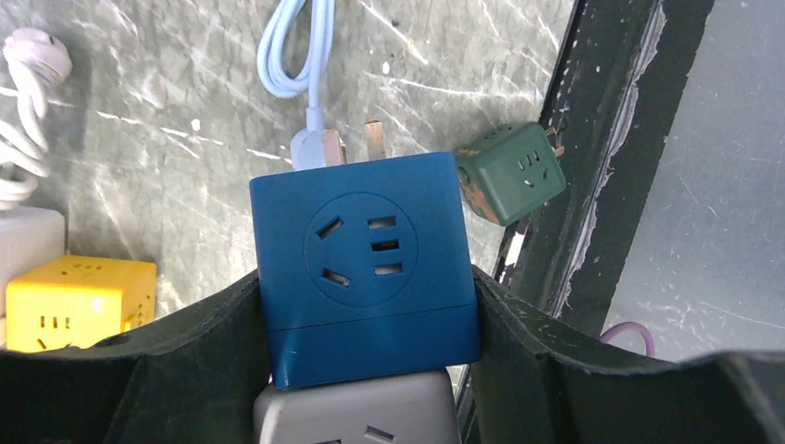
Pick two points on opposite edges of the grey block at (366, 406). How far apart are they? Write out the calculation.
Real span ≈ 5.3 cm
Edges: (255, 406), (454, 406)
Span in the image = 454 − 255 = 199 px
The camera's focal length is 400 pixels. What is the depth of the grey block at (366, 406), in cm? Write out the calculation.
Depth = focal length × real span / span in the image = 400 × 5.3 / 199 = 10.7 cm
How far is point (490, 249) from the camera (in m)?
0.345
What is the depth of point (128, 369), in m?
0.056
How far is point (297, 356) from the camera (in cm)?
10.6
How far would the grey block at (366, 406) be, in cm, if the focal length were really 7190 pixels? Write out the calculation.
Depth = focal length × real span / span in the image = 7190 × 5.3 / 199 = 191.5 cm
